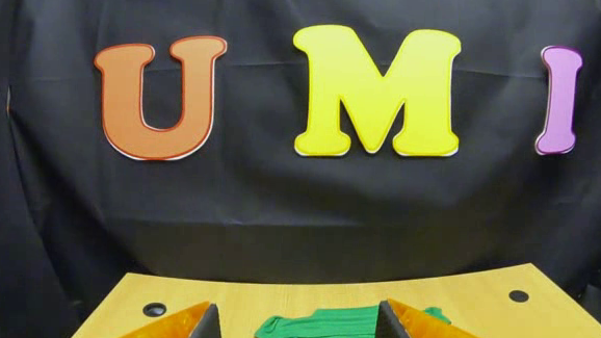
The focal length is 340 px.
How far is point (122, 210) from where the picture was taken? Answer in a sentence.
I'd say 0.666 meters.

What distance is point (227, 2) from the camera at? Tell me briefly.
0.602 meters from the camera.

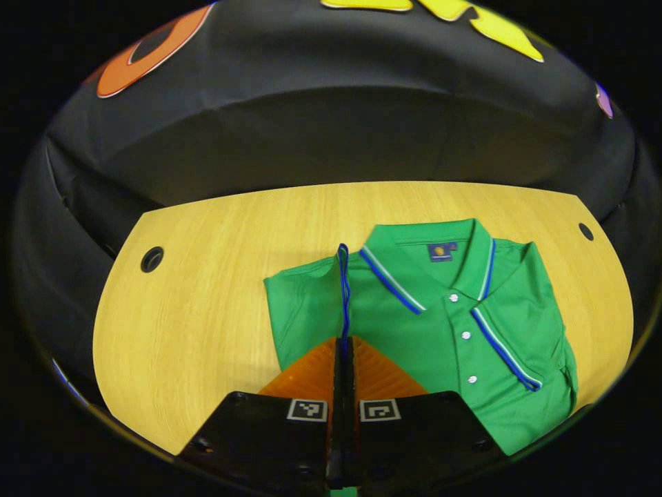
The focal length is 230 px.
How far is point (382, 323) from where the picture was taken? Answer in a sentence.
I'd say 0.187 meters.

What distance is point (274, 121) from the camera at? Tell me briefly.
0.239 meters from the camera.

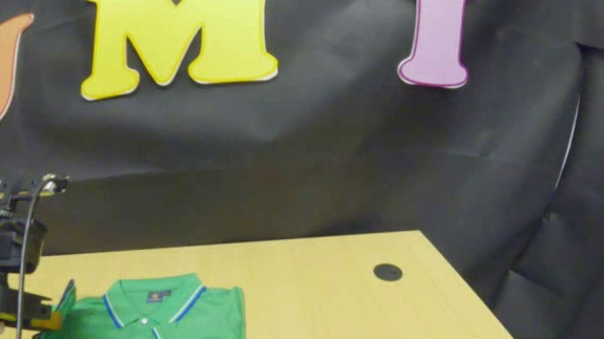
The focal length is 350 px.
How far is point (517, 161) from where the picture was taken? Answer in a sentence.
I'd say 0.669 meters.

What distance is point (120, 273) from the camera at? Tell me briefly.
0.546 meters from the camera.

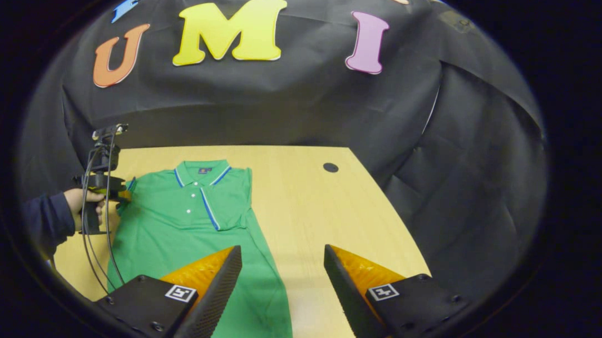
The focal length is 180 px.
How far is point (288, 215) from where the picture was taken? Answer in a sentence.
I'd say 0.400 meters.

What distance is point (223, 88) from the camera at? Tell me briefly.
0.472 meters from the camera.

